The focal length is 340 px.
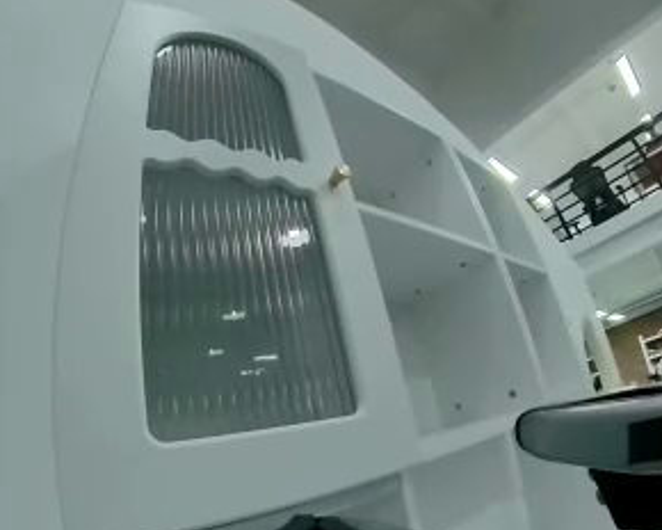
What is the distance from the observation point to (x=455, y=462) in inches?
26.27

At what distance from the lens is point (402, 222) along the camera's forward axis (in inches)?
20.26

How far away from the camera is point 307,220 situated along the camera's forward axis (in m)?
0.37

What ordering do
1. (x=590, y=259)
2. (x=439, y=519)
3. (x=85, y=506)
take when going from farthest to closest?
(x=590, y=259) → (x=439, y=519) → (x=85, y=506)

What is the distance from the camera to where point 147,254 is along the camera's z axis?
25.5cm

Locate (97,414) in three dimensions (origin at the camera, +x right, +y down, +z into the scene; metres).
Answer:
(-0.147, 0.087, 0.172)

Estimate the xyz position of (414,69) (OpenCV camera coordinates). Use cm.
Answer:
(110.5, -263.5, 450.6)

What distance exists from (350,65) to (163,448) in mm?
1543

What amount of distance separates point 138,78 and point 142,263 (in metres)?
0.23

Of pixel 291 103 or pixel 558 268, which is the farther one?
pixel 558 268

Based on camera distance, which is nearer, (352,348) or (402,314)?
(352,348)

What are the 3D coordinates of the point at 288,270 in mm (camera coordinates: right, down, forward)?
(-40, 5, 327)

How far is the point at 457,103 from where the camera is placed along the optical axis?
4.81 meters

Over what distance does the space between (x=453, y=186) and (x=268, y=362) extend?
65.2 cm

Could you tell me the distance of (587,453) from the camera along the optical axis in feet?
0.39

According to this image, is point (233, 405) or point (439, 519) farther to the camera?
point (439, 519)

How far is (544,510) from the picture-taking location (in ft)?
2.31

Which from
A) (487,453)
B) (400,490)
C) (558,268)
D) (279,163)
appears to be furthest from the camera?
(558,268)

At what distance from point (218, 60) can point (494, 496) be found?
1038mm

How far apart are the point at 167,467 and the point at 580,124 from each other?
20.458 ft

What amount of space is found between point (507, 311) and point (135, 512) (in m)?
0.66

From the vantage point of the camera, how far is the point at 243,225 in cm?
32.5

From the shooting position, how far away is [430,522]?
0.55 metres
